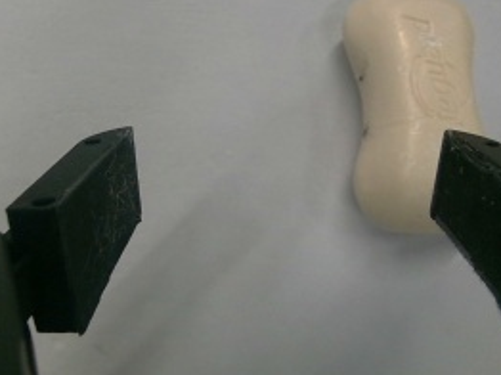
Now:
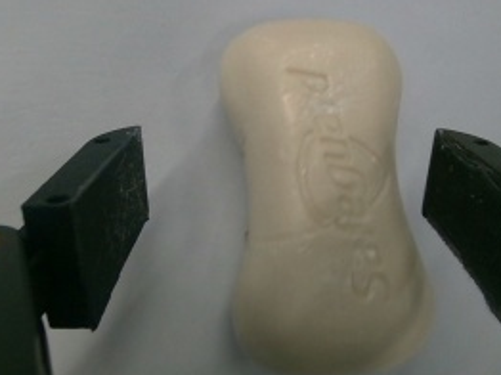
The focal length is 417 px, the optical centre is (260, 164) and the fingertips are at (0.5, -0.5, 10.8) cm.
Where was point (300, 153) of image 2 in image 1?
[412, 69]
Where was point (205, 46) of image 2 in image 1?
[322, 11]
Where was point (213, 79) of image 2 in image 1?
[328, 35]
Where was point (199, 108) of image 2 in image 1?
[319, 55]
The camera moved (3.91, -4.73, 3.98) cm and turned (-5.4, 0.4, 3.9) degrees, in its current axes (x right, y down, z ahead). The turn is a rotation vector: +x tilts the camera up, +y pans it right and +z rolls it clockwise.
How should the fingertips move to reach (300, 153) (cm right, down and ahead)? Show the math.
Same point in image 1: (412, 69)
Lens distortion: small
Without the rotation = (412, 69) rotated by (5.4, -0.4, -3.9) degrees = (405, 17)
Shift in y = 17 − 153 = -136 px
Pixels from centre = 17 − 164 = -147 px
Depth = (focal length × move down − pixels from centre × move ahead) / shift = (417 × (-4.73) − (-147) × 3.98) / (-136) = (-1972.41 − (-585.06)) / (-136) = -1387.35 / (-136) = 10.2 cm
Right of the camera = (x − centre x) × depth / focal length = (300 − 260) × 10.2 / 417 = 1.0 cm
Down from the camera = (y − centre y) × depth / focal length = (153 − 164) × 10.2 / 417 = -0.3 cm
From the fingertips = (right, down, depth) − fingertips = (1.0, -0.3, 10.2) − (0.5, -0.5, 10.8) = (0.5, 0.2, -0.6) cm
Between the fingers? yes
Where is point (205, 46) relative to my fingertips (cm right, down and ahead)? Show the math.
Same point in image 1: (322, 11)
Lens distortion: small
Without the rotation = (322, 11) rotated by (5.4, -0.4, -3.9) degrees = (309, -39)
Shift in x = 309 − 205 = 104 px
Pixels from centre = 309 − 260 = 49 px
Depth = (focal length × move right − pixels from centre × move ahead) / shift = (417 × 3.91 − 49 × 3.98) / 104 = (1630.47 − 195.02) / 104 = 1435.45 / 104 = 13.8 cm
Right of the camera = (x − centre x) × depth / focal length = (205 − 260) × 13.8 / 417 = -1.8 cm
Down from the camera = (y − centre y) × depth / focal length = (46 − 164) × 13.8 / 417 = -3.9 cm
From the fingertips = (right, down, depth) − fingertips = (-1.8, -3.9, 13.8) − (0.5, -0.5, 10.8) = (-2.3, -3.4, 3.0) cm
Between the fingers? no
